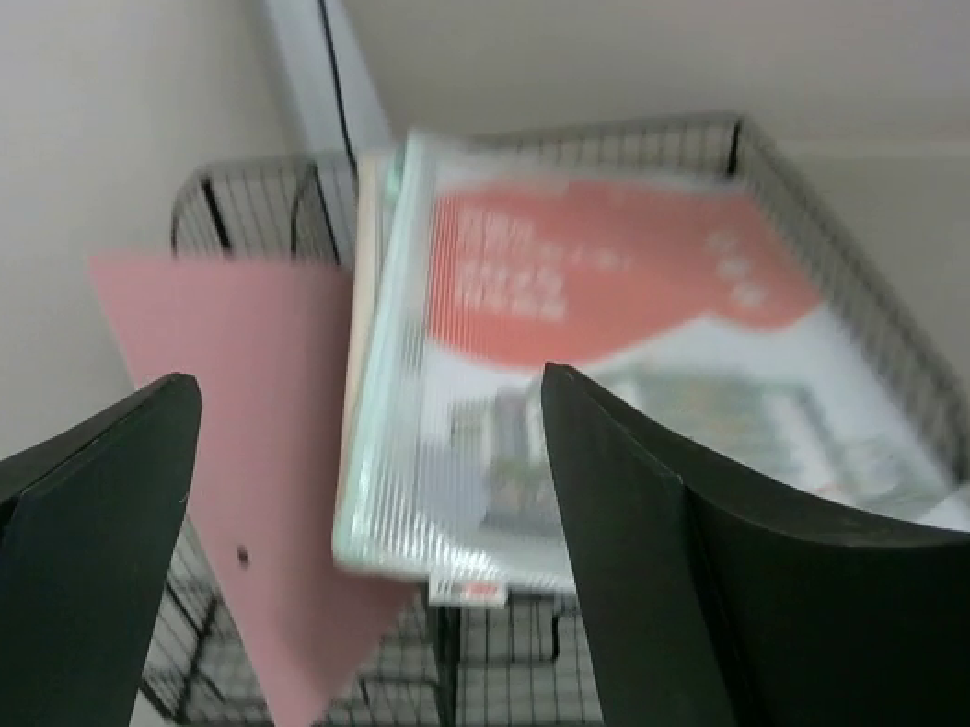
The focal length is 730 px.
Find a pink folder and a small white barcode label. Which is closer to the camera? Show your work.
Pink folder: pixel (251, 326), depth ≈ 38.8 cm
Small white barcode label: pixel (455, 593), depth ≈ 24.1 cm
Compare the depths: 24.1 < 38.8
Closer to the camera: small white barcode label
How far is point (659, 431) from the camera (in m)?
0.104
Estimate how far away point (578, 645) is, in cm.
46.6
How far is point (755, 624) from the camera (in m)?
0.062
